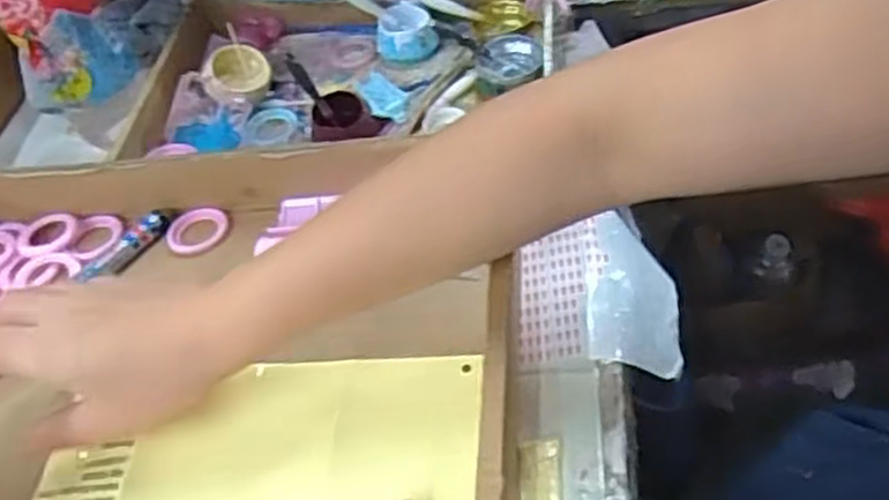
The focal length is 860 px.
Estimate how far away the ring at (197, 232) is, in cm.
55.3
